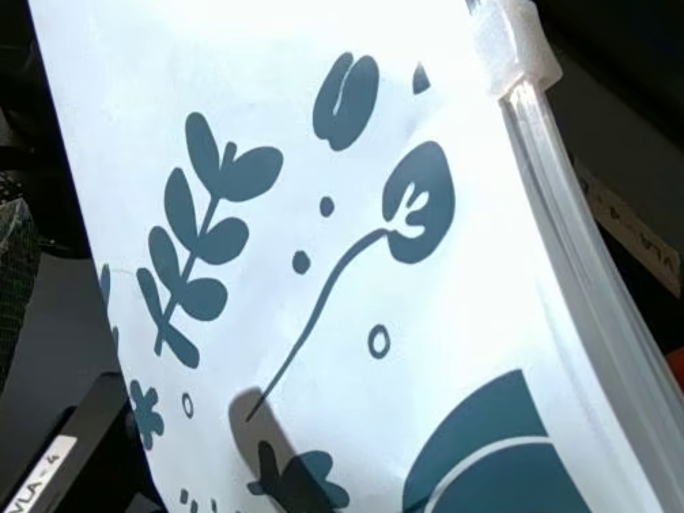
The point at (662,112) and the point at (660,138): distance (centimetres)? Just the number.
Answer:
5.6
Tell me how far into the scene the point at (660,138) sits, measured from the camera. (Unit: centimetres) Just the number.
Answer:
156.7
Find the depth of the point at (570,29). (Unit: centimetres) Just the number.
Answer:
154.4
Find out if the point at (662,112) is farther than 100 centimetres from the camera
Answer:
yes
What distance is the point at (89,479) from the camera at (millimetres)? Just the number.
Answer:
271
